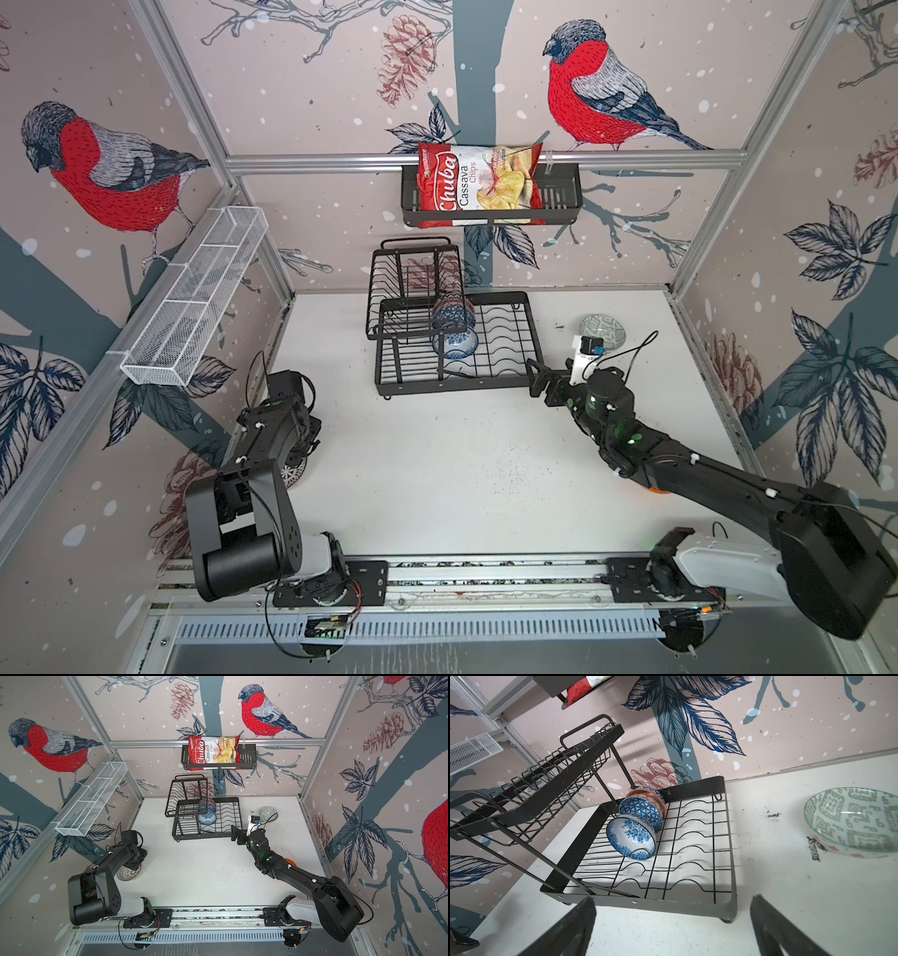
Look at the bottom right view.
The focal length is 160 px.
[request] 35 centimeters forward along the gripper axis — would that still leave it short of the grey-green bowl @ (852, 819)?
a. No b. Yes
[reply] a
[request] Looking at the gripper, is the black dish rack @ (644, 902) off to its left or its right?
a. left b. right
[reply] a
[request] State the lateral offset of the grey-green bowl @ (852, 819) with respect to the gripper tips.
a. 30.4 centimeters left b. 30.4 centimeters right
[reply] b
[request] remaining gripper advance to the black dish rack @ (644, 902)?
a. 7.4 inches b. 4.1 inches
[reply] b
